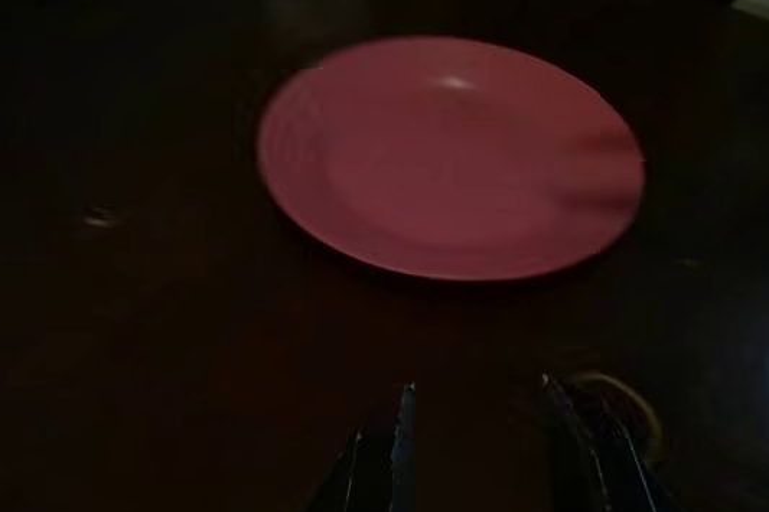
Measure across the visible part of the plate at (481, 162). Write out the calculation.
Actual size: about 20.1 cm
Opposite edges: (258, 133), (641, 184)
Size in pixels = sqrt((641 - 258)^2 + (184 - 133)^2) = 386 px
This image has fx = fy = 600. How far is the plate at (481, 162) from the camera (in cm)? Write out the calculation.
Depth = focal length * actual size / size in pixels = 600 * 20.1 / 386 = 31.2 cm
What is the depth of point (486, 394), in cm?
24.2
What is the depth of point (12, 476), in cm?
20.7
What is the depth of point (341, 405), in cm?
23.4
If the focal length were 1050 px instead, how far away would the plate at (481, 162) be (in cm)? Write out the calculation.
Depth = focal length * actual size / size in pixels = 1050 * 20.1 / 386 = 54.7 cm
